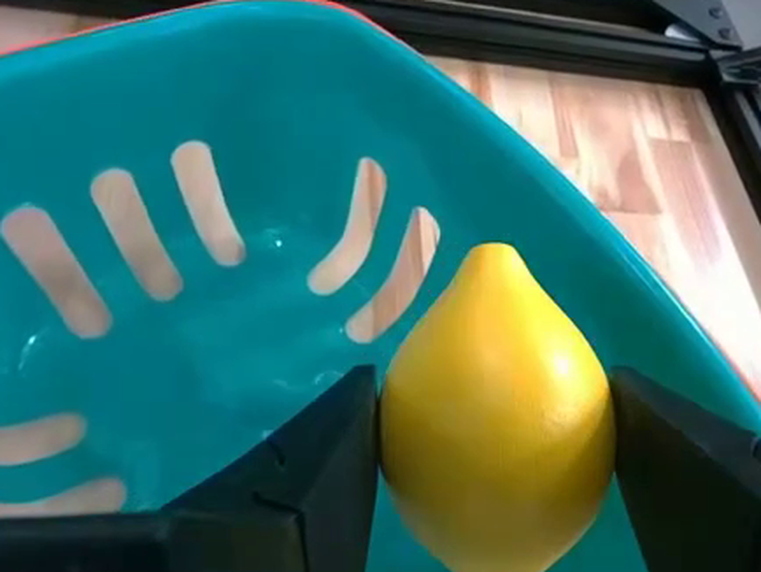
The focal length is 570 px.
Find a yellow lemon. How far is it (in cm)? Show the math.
Pixel: (493, 411)
Edge pixels: (409, 333), (590, 527)
Size in the image = √((590 − 409)² + (527 − 333)²) = 265 px
True size ≈ 4.4 cm
Depth = focal length × true size / size in the image = 570 × 4.4 / 265 = 9.5 cm
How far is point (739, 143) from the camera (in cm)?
32.8
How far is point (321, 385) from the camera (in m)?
0.210
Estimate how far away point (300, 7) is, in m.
0.169
